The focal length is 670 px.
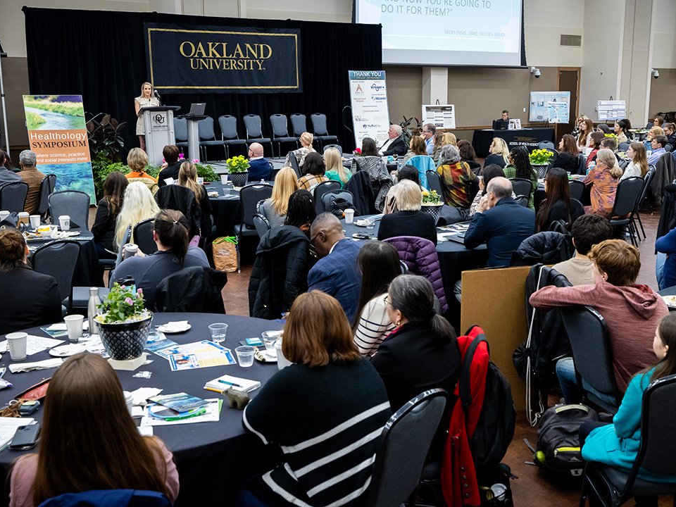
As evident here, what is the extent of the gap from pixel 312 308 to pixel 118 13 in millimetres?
12029

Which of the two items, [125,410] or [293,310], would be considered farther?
[293,310]

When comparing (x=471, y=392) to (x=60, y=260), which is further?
(x=60, y=260)

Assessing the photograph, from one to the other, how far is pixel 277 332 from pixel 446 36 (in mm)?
15313

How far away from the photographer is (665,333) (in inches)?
99.1

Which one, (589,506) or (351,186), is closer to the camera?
(589,506)

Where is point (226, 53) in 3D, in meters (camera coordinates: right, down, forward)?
(-2.32, -4.14, 13.86)

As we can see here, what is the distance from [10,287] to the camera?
3.41 m

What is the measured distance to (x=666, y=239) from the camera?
465 centimetres

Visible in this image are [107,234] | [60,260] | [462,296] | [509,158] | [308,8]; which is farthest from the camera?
[308,8]

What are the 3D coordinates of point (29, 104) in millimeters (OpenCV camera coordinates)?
(-4763, -2303, 10227)

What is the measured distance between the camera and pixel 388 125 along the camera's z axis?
51.4 feet

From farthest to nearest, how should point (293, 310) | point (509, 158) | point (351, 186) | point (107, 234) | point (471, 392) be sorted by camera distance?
point (509, 158)
point (351, 186)
point (107, 234)
point (471, 392)
point (293, 310)

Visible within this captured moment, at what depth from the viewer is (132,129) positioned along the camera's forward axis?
13013 millimetres

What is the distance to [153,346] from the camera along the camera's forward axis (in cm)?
304

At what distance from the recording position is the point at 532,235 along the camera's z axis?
4.68 m

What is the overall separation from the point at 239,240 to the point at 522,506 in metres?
5.09

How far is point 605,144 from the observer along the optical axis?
1035cm

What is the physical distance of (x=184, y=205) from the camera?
656 cm

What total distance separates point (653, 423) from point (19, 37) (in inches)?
515

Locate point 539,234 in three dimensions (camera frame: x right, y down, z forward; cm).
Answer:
(130, -13, 440)

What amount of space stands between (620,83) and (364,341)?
18.9 m

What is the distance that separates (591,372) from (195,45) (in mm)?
11922
